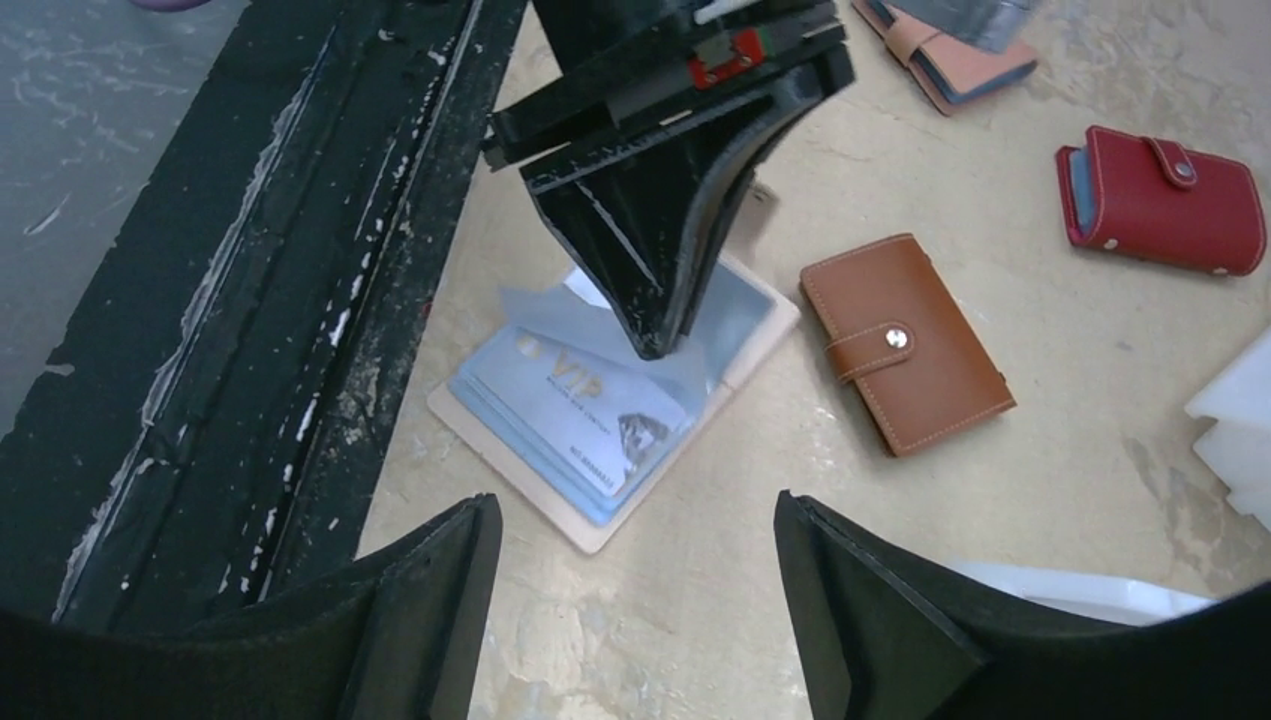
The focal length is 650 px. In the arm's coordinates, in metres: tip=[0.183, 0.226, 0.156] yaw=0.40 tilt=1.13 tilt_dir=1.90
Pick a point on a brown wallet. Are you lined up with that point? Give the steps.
Brown wallet: at (907, 351)
Going straight down, the gripper lands at: (595, 530)
Offset right in the image ≈ 0.146 m
Offset up in the image ≈ 0.083 m
Image right, in the arm's axes = (cos(yaw), sin(yaw)) = (cos(0.40), sin(0.40)) = (0.921, 0.389)
Image up, in the arm's axes = (-sin(yaw), cos(yaw)) = (-0.389, 0.921)
Move = offset right × image right + offset up × image up = 0.146 × (0.921, 0.389) + 0.083 × (-0.389, 0.921) = (0.102, 0.133) m
Target = tip + move = (0.183, 0.226) + (0.102, 0.133) = (0.285, 0.359) m
Length of the move = √(0.102² + 0.133²) = 0.168 m
Lined up (within 0.02 m)? 0.168 ≥ 0.02, so no
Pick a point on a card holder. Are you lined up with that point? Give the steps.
Card holder: at (1162, 203)
Going straight down, the gripper lands at: (595, 530)
Offset right in the image ≈ 0.319 m
Offset up in the image ≈ 0.181 m
Image right, in the arm's axes = (cos(yaw), sin(yaw)) = (cos(0.40), sin(0.40)) = (0.921, 0.389)
Image up, in the arm's axes = (-sin(yaw), cos(yaw)) = (-0.389, 0.921)
Move = offset right × image right + offset up × image up = 0.319 × (0.921, 0.389) + 0.181 × (-0.389, 0.921) = (0.223, 0.291) m
Target = tip + move = (0.183, 0.226) + (0.223, 0.291) = (0.406, 0.517) m
Length of the move = √(0.223² + 0.291²) = 0.367 m
Lined up (within 0.02 m)? 0.367 ≥ 0.02, so no
